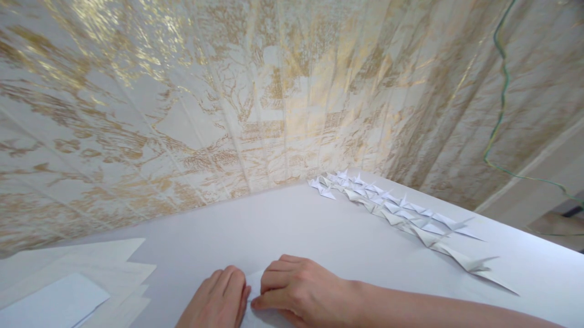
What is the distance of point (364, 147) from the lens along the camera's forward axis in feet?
2.082

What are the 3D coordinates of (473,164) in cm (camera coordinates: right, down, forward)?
(87.0, -0.9, 68.9)

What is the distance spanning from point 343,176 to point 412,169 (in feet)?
2.057

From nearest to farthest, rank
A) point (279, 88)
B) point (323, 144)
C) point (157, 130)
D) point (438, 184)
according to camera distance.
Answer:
point (157, 130), point (279, 88), point (323, 144), point (438, 184)

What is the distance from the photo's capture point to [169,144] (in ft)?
0.942

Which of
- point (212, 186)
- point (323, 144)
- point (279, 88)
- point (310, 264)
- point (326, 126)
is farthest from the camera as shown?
point (323, 144)

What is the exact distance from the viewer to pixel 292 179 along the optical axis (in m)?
0.532

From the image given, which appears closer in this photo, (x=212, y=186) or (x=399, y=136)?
(x=212, y=186)

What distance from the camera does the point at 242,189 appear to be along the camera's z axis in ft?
1.482

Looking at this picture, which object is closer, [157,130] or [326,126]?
[157,130]

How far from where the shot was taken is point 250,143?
35.7 centimetres

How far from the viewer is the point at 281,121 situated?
358mm

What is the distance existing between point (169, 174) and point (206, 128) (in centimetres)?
16.4

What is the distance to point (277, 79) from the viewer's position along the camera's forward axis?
30.0 cm

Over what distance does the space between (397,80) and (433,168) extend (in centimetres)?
65.7

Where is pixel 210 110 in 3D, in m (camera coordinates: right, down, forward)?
(-0.158, -0.144, 0.280)

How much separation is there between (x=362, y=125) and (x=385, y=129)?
146mm

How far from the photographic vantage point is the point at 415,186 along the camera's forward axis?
90.5 cm

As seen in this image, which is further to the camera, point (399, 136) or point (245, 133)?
point (399, 136)

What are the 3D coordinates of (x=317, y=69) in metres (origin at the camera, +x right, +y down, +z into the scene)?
(0.058, -0.287, 0.320)

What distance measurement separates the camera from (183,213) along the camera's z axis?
40.4 cm

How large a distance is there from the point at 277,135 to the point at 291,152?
8.7 cm

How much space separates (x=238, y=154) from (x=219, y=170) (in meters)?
0.074
